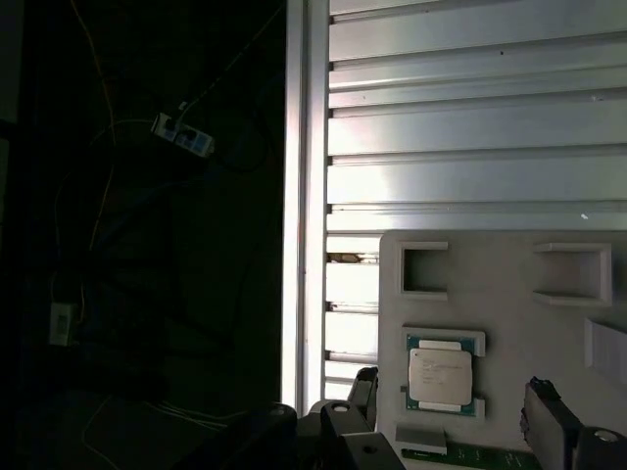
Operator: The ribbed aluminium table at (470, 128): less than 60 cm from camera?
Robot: Yes
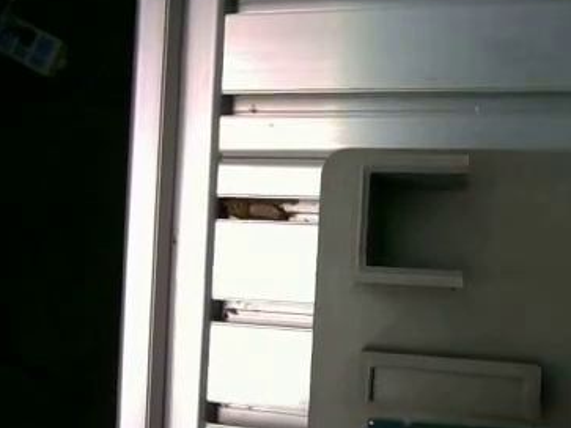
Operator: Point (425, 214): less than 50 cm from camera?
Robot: Yes
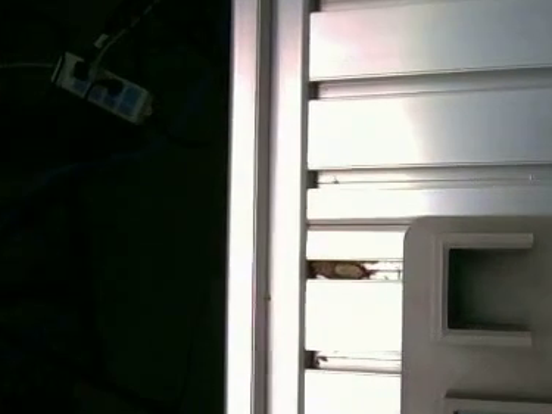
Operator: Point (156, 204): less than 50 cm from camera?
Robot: No
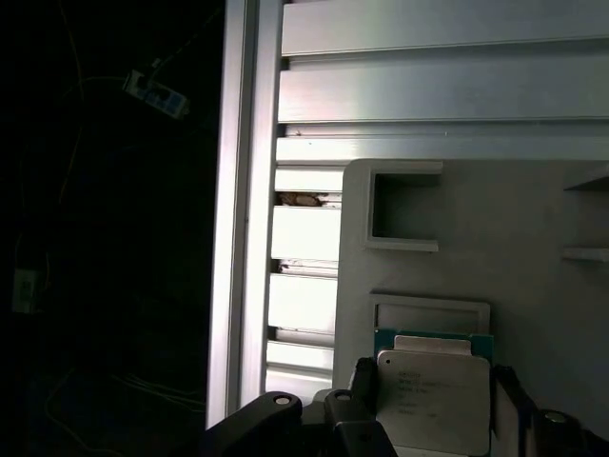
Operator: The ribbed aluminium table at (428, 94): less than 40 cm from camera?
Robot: Yes
